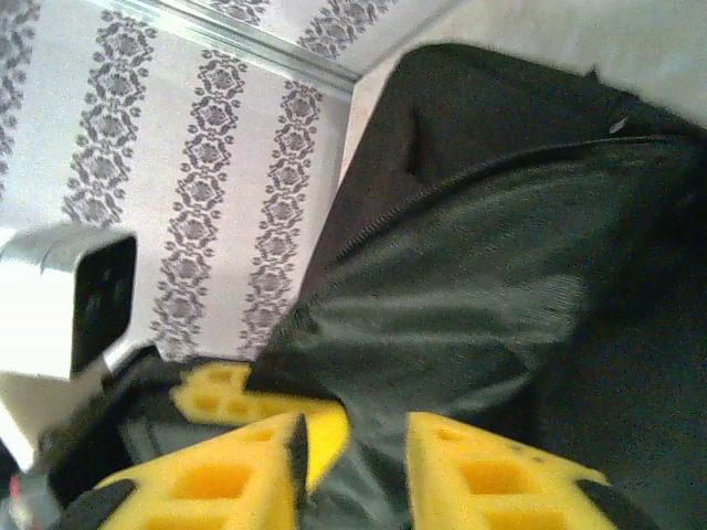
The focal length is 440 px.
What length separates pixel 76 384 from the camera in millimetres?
165

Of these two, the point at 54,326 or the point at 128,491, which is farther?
the point at 54,326

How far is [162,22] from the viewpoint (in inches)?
24.47

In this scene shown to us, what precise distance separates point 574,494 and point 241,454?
2.01 inches

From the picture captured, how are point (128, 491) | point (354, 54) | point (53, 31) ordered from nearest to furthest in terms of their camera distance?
point (128, 491) → point (53, 31) → point (354, 54)

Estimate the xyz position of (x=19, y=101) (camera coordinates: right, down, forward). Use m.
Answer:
(-0.429, -0.216, 0.551)

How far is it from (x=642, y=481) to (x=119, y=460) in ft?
0.835

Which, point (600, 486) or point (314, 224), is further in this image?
point (314, 224)

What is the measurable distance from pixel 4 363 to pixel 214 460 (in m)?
0.107

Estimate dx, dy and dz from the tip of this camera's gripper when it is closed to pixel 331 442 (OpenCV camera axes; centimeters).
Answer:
(-0.9, 2.8, 6.7)

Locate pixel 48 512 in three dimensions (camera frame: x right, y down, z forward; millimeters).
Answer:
(-85, 68, 120)

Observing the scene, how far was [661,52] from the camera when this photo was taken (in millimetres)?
282

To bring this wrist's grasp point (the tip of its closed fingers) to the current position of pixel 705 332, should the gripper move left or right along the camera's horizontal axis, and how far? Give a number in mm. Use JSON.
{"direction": "right", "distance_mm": 177}

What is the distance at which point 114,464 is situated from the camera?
5.59 inches

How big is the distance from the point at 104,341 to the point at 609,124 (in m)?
0.241

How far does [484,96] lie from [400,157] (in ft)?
0.274

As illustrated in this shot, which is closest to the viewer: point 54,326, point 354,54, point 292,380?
point 54,326

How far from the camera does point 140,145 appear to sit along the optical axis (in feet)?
2.031

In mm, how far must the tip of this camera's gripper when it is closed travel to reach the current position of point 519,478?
36

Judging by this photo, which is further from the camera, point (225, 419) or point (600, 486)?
point (225, 419)

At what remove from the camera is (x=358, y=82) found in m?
0.713

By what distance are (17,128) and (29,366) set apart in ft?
1.874

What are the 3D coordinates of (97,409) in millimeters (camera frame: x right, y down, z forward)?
(-91, 50, 153)

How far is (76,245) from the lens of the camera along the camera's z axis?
132mm

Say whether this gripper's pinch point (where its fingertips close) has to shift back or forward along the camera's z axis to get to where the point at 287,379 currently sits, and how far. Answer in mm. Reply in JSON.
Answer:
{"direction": "forward", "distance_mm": 71}

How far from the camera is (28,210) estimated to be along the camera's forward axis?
558 millimetres

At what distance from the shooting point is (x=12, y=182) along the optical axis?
0.550m
